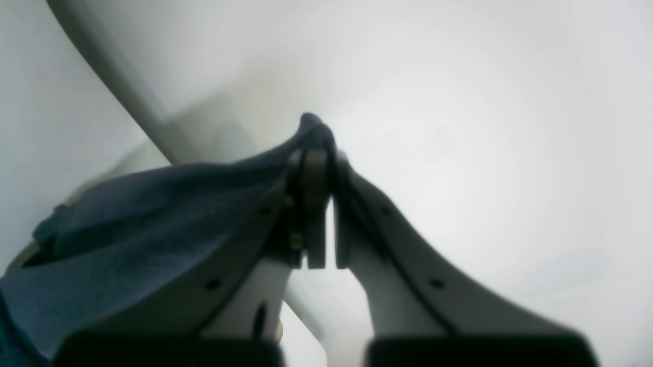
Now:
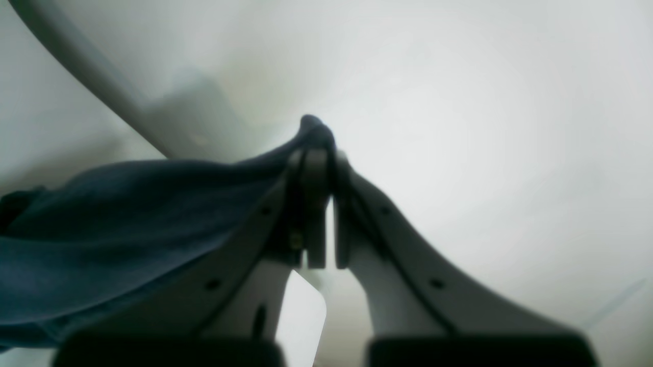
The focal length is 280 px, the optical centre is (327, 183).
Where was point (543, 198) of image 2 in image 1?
[554, 278]
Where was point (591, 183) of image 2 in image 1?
[602, 270]
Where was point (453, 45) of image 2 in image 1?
[472, 132]
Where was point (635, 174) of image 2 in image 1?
[645, 266]
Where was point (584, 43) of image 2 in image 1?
[593, 144]
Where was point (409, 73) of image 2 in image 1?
[430, 151]
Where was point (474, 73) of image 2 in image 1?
[490, 157]
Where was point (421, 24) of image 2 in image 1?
[444, 112]
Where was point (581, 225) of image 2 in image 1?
[593, 310]
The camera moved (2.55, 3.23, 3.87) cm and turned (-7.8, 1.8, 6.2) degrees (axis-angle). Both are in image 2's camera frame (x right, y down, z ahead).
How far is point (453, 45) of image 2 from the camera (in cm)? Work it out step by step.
Same point in image 1: (472, 132)
Lens distortion: small
With the camera's turn undone = (472, 132) rotated by (7.8, -1.8, -6.2) degrees = (458, 77)
Disparity in y = 77 − 45 = 32 px
Pixels from centre = 77 − 183 = -106 px
Depth = (focal length × move down − pixels from centre × move ahead) ÷ disparity = (280 × 3.23 − (-106) × 3.87) ÷ 32 = (904.4 − (-410.22)) ÷ 32 = 1314.62 ÷ 32 = 41.1 cm
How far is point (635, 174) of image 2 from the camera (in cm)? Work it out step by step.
Same point in image 1: (645, 266)
Lens distortion: too large to triangulate
Depth by eye ≈ 45.3 cm
